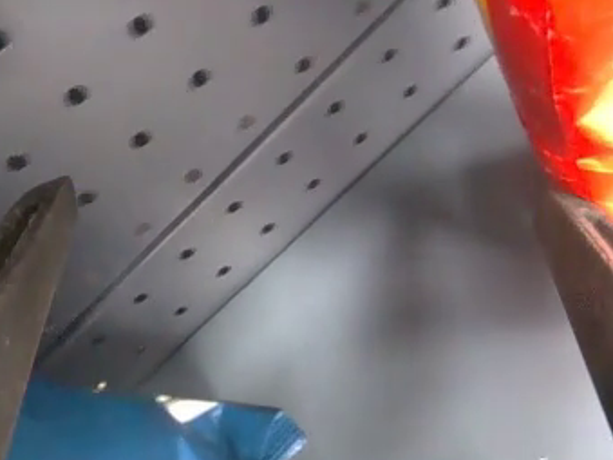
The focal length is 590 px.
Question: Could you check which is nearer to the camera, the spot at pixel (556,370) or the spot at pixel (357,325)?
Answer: the spot at pixel (556,370)

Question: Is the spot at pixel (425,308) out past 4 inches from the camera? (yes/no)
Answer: yes

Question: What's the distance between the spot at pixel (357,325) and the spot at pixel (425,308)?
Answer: 1.0 inches

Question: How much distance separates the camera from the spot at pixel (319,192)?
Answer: 8.9 inches

